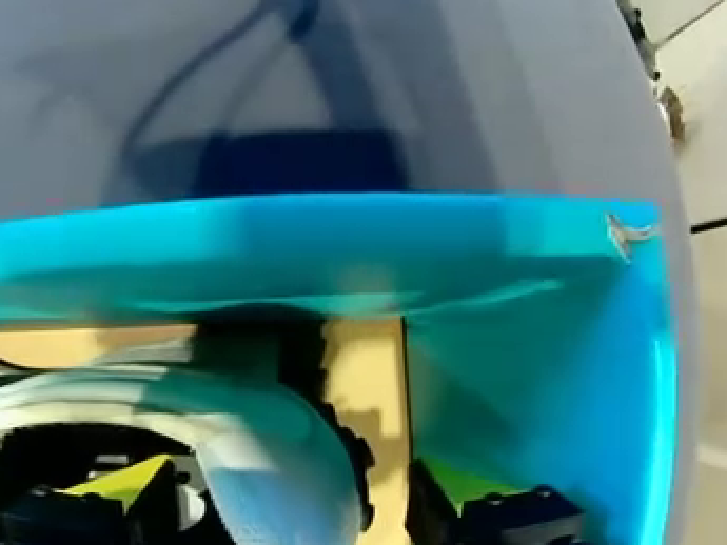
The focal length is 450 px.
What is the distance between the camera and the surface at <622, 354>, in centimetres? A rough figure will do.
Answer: The depth is 7 centimetres.
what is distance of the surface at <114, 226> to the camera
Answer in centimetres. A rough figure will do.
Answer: The depth is 5 centimetres.
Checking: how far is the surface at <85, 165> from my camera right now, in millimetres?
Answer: Approximately 177 millimetres.
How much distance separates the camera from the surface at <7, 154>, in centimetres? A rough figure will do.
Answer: The depth is 17 centimetres.
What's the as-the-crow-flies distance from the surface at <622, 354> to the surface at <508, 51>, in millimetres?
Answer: ~232 millimetres
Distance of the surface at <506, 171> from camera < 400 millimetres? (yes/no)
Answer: yes
